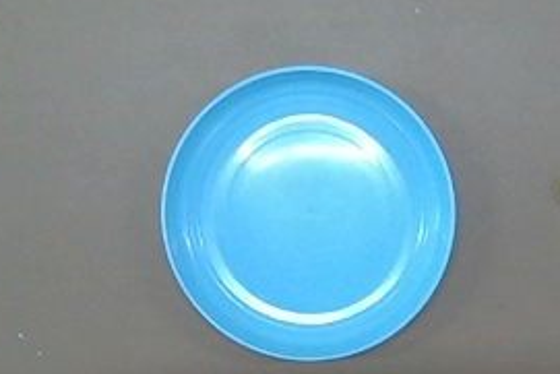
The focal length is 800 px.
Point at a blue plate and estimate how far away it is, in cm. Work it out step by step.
Pixel: (306, 191)
Edge pixels: (307, 67), (307, 360)
Size in the image = 360 - 67 = 293 px
True size ≈ 19.8 cm
Depth = focal length · true size / size in the image = 800 · 19.8 / 293 = 54.1 cm
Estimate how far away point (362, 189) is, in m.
0.554
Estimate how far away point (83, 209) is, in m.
0.559
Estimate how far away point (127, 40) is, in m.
0.547
